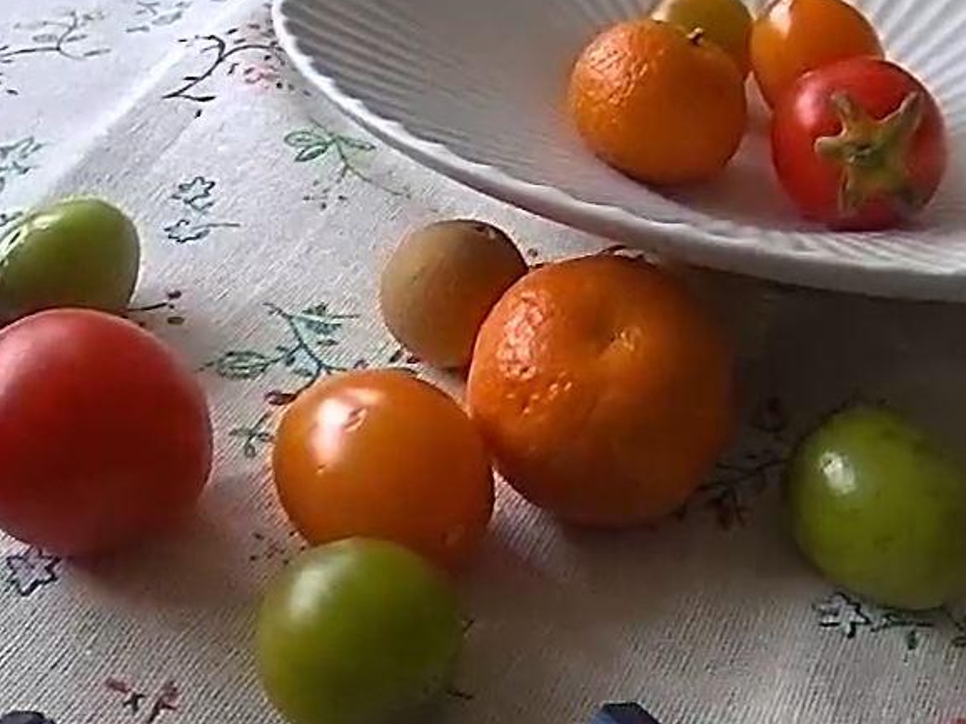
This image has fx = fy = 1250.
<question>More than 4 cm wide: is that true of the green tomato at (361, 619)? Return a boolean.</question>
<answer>false</answer>
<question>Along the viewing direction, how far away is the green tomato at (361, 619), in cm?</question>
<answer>15.2 cm</answer>
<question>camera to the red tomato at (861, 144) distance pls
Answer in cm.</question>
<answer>21.0 cm</answer>
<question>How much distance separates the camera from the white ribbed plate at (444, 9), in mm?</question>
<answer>266 mm</answer>
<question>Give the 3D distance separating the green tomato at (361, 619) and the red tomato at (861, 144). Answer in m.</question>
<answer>0.136 m</answer>
